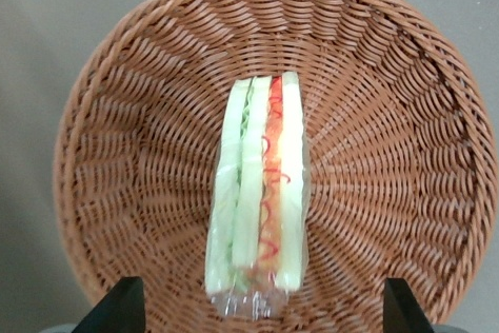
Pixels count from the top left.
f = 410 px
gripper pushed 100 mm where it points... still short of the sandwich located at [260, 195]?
No
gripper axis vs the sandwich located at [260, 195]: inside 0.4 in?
No
